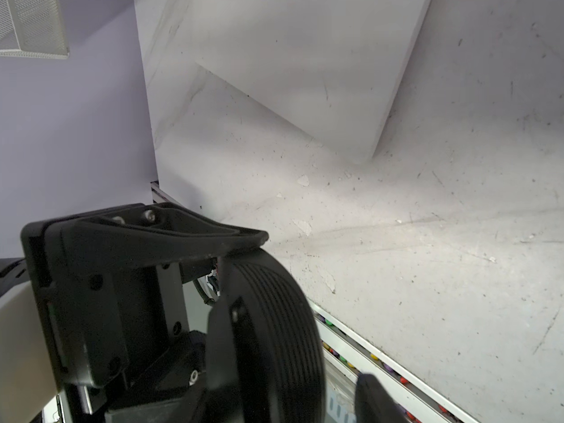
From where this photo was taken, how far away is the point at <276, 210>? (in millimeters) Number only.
355

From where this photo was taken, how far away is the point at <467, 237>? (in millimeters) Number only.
195

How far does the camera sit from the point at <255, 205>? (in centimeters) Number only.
38.8

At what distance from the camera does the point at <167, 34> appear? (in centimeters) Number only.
49.1

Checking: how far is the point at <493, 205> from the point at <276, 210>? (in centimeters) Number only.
22.0

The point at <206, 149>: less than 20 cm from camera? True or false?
False.

